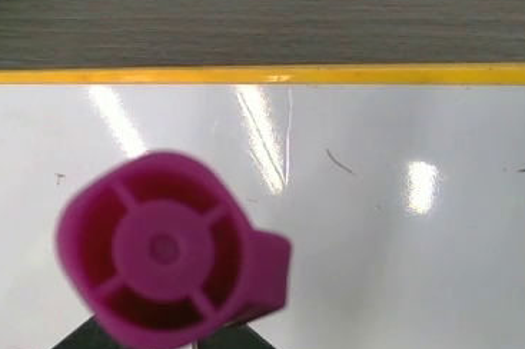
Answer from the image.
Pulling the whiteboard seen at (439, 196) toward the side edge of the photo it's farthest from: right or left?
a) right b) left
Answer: b
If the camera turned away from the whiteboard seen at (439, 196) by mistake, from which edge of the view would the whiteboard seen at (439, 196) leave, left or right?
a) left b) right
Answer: b
